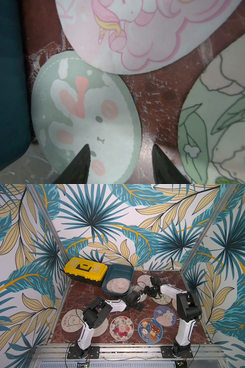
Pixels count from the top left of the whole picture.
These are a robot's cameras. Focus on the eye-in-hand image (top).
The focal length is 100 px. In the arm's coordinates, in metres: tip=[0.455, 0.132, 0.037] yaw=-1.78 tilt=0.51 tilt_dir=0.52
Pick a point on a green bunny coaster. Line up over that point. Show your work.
Green bunny coaster: pixel (87, 111)
Going straight down, the gripper lands at: (126, 138)
Gap right in the image ~ -0.052 m
Gap up in the image ~ 0.023 m
Image right, in the arm's axes = (cos(yaw), sin(yaw)) = (cos(-1.78), sin(-1.78)) = (-0.208, -0.978)
Image up, in the arm's axes = (-sin(yaw), cos(yaw)) = (0.978, -0.208)
Move = gap right * image right + gap up * image up = -0.052 * (-0.208, -0.978) + 0.023 * (0.978, -0.208) = (0.033, 0.046) m
Goal = tip + move = (0.455, 0.132) + (0.033, 0.046) = (0.488, 0.178) m
Length of the move = sqrt(0.033**2 + 0.046**2) = 0.057 m
Lined up already (within 0.02 m)? 0.057 >= 0.02, so no
